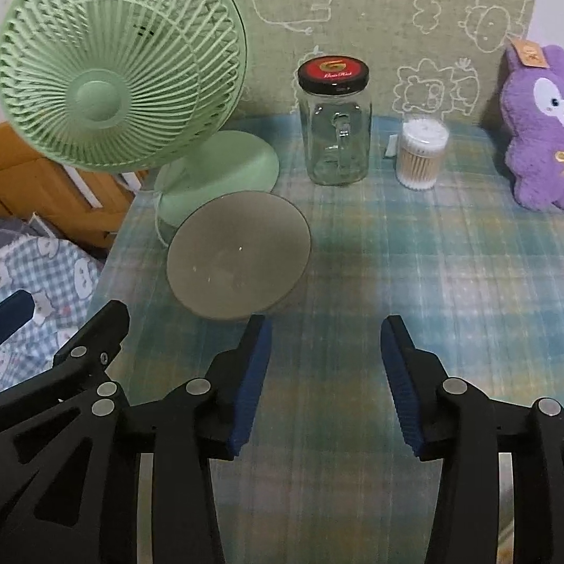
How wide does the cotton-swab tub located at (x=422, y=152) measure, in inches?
2.0 inches.
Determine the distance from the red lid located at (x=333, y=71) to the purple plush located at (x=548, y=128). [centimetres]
25.8 centimetres.
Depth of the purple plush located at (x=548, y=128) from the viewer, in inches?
11.8 inches.
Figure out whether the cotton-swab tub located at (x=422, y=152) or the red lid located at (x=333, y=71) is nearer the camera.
The red lid.
